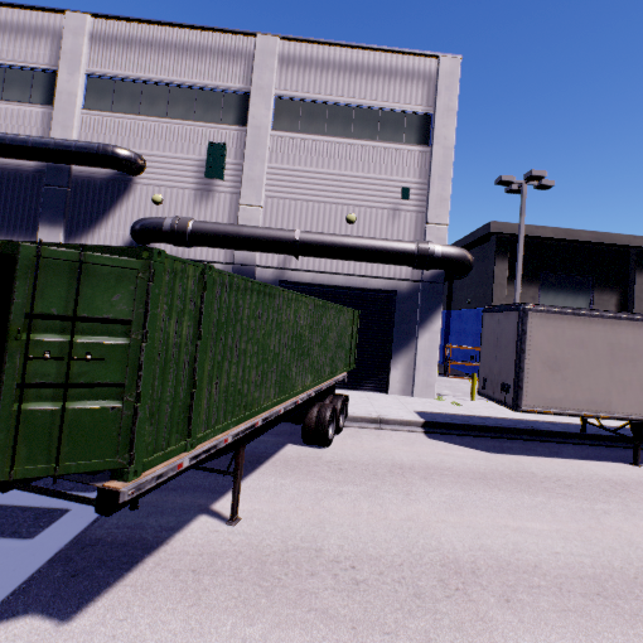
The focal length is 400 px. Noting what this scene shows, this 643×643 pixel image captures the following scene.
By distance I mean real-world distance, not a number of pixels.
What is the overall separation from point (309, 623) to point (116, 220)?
1709 centimetres

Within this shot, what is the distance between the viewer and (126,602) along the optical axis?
448 centimetres

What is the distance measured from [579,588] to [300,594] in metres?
3.57

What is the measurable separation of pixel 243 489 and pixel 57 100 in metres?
18.3

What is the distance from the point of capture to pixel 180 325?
14.4 ft

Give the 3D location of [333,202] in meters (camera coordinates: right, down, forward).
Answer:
(0.55, -5.18, 17.20)

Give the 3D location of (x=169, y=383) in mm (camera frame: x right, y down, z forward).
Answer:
(-1567, 637, 4307)

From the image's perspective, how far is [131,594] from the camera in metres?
4.60

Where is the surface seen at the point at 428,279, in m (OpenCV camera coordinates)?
(4.58, -1.84, 16.98)

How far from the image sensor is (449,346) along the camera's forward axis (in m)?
27.6

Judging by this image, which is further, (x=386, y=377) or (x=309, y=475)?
(x=386, y=377)

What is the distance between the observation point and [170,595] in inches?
181

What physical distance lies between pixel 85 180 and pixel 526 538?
19.4 meters

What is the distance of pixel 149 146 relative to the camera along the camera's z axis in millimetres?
17177

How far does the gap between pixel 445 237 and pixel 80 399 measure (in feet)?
52.1

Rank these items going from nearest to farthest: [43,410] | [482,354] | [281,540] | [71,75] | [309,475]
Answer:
1. [43,410]
2. [281,540]
3. [309,475]
4. [482,354]
5. [71,75]

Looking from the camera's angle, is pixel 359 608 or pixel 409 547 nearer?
pixel 359 608

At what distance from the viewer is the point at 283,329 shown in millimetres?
7404

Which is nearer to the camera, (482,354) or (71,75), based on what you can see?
(482,354)

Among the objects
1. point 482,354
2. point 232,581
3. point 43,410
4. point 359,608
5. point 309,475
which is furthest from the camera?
point 482,354

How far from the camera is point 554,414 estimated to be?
33.9 feet

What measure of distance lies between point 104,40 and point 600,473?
77.8 feet

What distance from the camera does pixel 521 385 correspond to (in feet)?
34.0
